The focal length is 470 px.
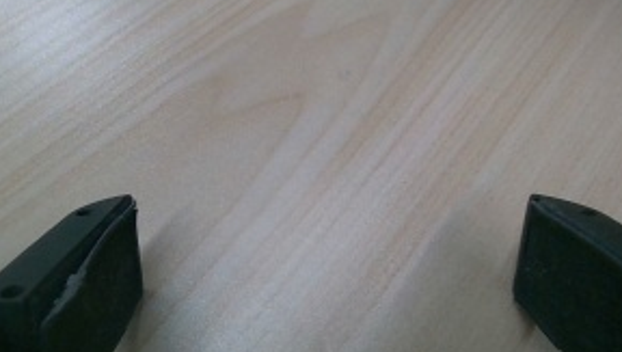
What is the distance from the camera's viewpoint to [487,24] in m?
0.148

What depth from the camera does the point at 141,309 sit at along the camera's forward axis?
3.82 inches

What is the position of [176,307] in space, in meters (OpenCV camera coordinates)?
(-0.029, 0.028, 0.098)

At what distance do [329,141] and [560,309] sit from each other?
6.4 centimetres

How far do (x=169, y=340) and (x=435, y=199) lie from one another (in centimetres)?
6.9

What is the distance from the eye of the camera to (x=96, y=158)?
115 mm

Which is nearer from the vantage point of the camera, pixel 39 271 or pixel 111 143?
pixel 39 271

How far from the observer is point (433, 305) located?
0.102 meters

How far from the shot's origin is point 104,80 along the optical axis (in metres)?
0.127

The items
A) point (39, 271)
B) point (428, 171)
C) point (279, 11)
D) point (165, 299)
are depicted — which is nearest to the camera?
point (39, 271)

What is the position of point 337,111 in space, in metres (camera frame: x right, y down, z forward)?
(0.007, -0.017, 0.127)

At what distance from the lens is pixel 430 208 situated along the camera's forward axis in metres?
0.114

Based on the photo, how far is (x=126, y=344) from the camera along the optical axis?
3.68 inches

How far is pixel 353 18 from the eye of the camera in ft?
0.476

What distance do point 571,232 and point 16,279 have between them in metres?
0.080

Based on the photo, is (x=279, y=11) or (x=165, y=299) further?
(x=279, y=11)

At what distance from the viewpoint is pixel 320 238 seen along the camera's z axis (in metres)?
0.108

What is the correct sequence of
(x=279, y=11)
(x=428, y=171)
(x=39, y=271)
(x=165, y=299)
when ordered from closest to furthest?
(x=39, y=271) → (x=165, y=299) → (x=428, y=171) → (x=279, y=11)

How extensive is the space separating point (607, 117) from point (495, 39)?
3.8 centimetres

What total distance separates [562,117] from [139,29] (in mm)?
123

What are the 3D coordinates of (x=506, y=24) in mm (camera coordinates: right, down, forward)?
(60, -46, 148)

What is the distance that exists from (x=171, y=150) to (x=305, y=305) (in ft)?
0.169

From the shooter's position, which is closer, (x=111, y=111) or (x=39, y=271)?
(x=39, y=271)
